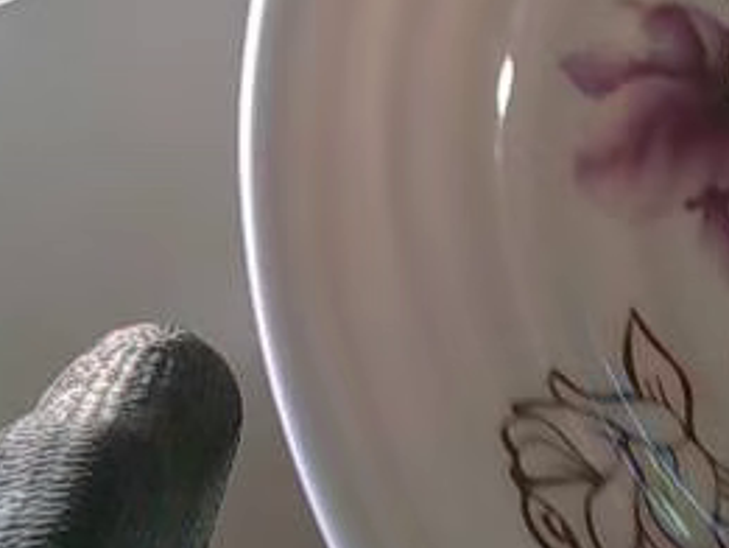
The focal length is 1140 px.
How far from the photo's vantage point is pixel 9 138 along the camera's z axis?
14.40 inches

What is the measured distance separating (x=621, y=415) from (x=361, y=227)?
0.137ft

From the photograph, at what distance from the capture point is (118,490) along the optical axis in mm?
77

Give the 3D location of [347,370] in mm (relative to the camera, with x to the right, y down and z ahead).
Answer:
(-2, 12, 140)

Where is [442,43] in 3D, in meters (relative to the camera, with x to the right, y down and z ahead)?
(0.011, -0.031, 0.152)

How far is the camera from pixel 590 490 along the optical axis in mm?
143

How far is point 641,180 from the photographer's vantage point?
15.3cm

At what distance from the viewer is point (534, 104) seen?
0.509 feet

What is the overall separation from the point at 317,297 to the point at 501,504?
0.112 ft

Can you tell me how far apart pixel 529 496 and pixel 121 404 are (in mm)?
70

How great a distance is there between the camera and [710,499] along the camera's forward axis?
0.143 meters

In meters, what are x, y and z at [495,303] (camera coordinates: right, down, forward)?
(0.017, 0.004, 0.150)

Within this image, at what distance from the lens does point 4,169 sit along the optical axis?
365 millimetres

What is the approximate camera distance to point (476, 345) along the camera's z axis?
14.8 cm

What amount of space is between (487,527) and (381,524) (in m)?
0.014

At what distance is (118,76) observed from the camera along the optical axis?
382 millimetres

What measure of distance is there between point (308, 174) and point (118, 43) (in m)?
0.257
